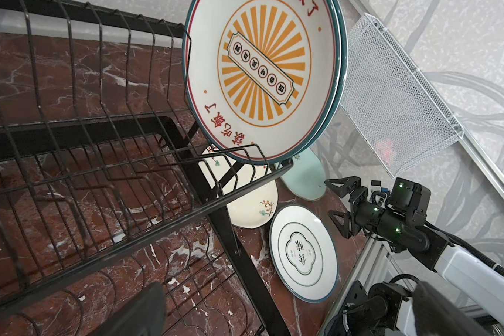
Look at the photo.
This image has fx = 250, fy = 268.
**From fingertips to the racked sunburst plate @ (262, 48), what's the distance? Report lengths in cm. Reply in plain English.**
About 23.5 cm straight-line.

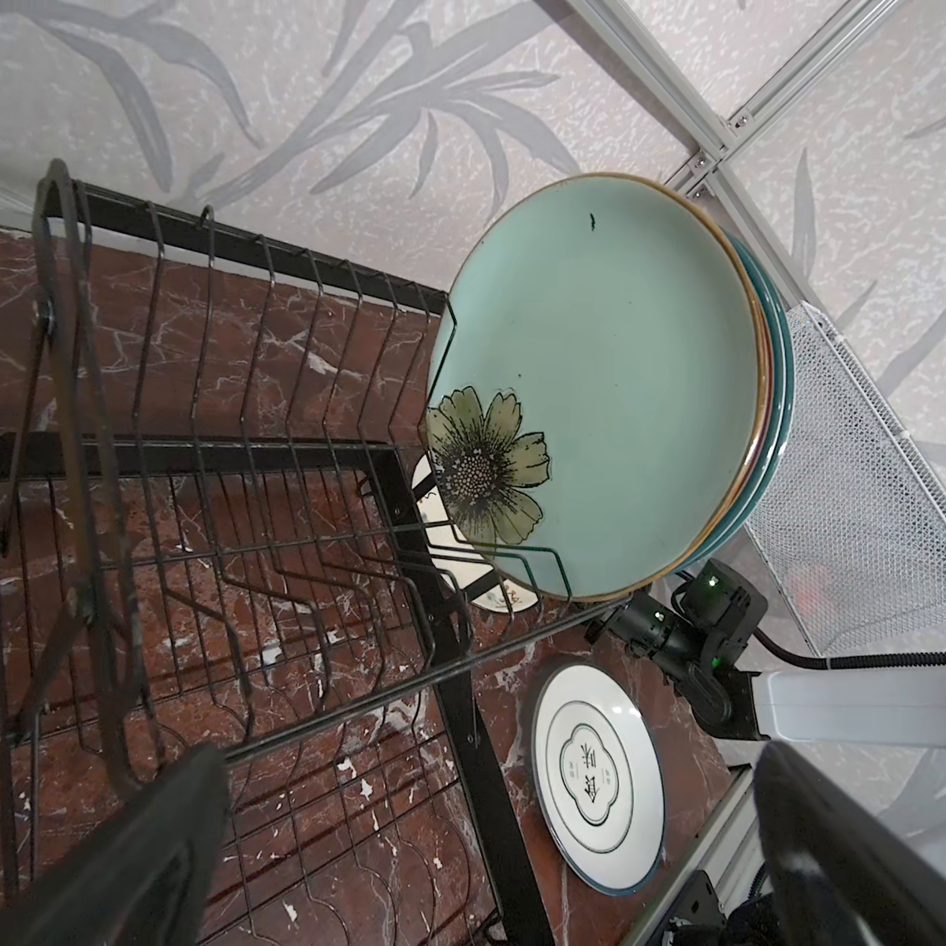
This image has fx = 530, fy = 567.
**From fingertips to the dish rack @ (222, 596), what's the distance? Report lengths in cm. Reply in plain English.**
About 36.9 cm straight-line.

